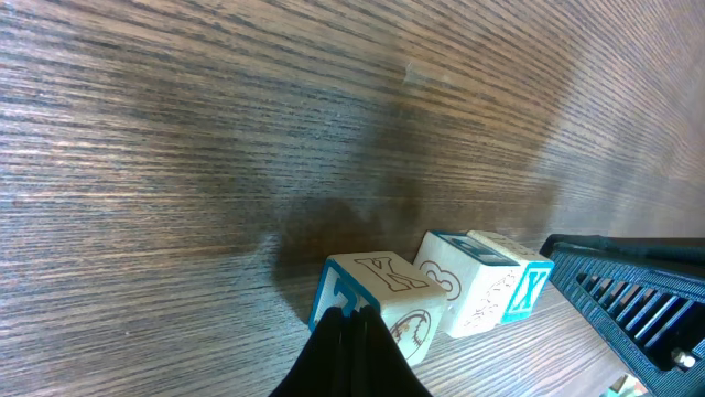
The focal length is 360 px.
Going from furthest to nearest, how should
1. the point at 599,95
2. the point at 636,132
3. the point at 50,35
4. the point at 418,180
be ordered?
the point at 636,132 > the point at 599,95 > the point at 418,180 > the point at 50,35

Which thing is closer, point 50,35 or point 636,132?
point 50,35

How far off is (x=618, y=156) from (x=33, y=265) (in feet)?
0.993

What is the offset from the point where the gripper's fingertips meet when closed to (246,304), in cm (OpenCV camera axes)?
(-3.1, -0.2, 1.2)

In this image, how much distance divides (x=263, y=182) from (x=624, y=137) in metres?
0.249

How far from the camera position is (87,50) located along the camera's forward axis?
0.213 ft

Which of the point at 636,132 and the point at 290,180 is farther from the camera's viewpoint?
the point at 636,132

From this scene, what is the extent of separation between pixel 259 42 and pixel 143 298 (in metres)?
0.068

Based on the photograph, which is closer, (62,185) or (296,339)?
(62,185)

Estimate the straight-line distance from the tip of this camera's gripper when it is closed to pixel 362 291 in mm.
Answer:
11

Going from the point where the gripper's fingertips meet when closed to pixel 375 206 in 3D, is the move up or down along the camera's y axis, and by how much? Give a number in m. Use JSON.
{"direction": "up", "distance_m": 0.031}

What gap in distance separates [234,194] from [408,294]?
0.187 ft

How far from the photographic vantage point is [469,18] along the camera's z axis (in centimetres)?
11.6

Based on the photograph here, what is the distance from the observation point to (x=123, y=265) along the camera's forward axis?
83 mm

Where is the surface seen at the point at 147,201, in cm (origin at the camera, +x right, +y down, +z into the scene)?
(-4.7, 0.0, 8.0)

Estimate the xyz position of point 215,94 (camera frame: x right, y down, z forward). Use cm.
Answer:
(-3.1, -2.4, 8.1)

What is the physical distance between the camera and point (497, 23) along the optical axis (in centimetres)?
12.5

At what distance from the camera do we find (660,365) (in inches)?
6.12

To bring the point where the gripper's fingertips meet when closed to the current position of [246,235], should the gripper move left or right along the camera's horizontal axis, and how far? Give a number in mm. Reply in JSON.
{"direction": "left", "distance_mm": 29}

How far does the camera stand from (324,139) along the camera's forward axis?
10.2 centimetres

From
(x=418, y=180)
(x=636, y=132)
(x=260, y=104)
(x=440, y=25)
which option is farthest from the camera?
(x=636, y=132)

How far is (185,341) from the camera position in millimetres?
100

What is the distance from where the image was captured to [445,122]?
12.9 centimetres

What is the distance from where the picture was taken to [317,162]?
0.339 ft

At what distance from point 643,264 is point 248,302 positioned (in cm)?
16.5

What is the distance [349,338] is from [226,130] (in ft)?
0.184

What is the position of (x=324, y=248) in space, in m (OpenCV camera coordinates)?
(-0.009, 0.016, 0.117)
